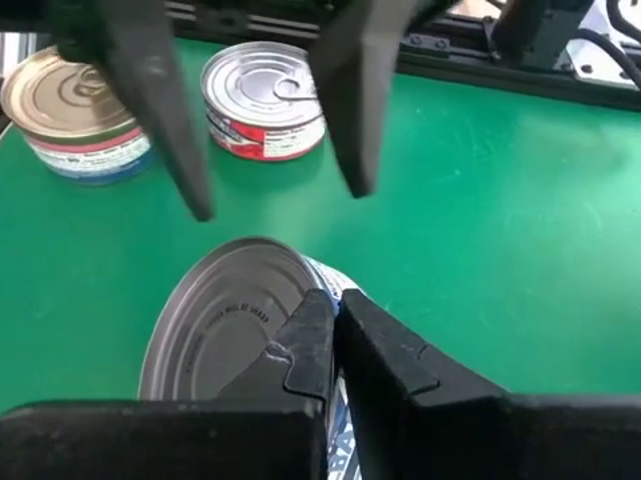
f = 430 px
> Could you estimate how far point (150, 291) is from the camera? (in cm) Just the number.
22.2
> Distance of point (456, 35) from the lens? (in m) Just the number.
0.364
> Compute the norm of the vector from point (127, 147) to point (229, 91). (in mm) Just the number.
70
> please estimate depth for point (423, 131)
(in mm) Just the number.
316
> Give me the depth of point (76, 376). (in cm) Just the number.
19.4
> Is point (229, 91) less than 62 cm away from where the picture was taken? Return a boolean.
true
